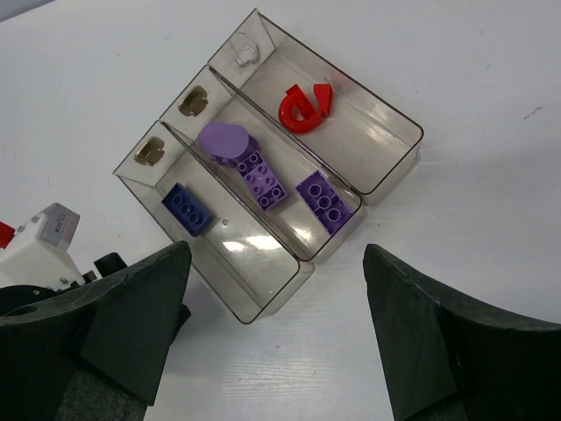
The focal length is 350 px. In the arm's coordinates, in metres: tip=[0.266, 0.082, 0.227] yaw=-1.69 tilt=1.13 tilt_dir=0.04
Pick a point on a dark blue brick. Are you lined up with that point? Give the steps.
Dark blue brick: at (189, 210)
Spot straight below the gripper: (352, 272)
Offset right in the picture ≈ -0.181 m
Offset up in the picture ≈ 0.071 m
Picture right, in the arm's axes = (cos(yaw), sin(yaw)) = (cos(-1.69), sin(-1.69)) = (-0.119, -0.993)
Picture up, in the arm's axes = (-sin(yaw), cos(yaw)) = (0.993, -0.119)
Move = offset right × picture right + offset up × picture up = -0.181 × (-0.119, -0.993) + 0.071 × (0.993, -0.119) = (0.092, 0.171) m
Target = tip + move = (0.266, 0.082) + (0.092, 0.171) = (0.358, 0.253) m
Distance to move = √(0.092² + 0.171²) = 0.194 m
Lined up (within 0.02 m)? 0.194 ≥ 0.02, so no
